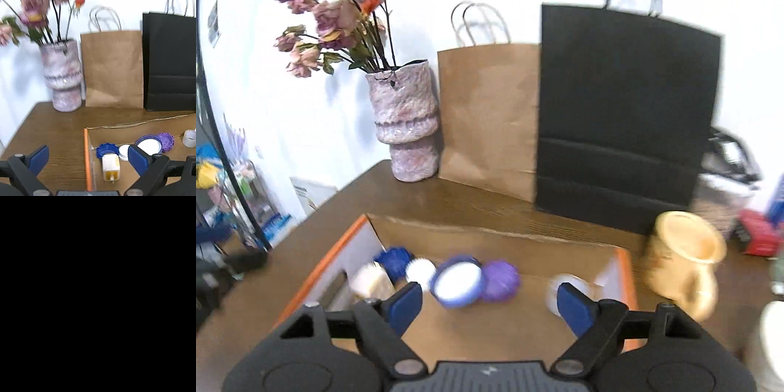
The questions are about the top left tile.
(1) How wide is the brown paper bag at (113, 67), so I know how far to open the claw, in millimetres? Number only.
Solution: 202
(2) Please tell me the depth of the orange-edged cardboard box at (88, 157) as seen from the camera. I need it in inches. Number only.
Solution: 11.1
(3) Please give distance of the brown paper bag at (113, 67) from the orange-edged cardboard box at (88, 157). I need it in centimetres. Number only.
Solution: 33.1
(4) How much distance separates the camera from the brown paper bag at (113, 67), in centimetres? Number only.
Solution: 51.3
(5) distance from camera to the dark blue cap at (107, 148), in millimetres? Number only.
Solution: 362
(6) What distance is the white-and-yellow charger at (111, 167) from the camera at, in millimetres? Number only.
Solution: 292
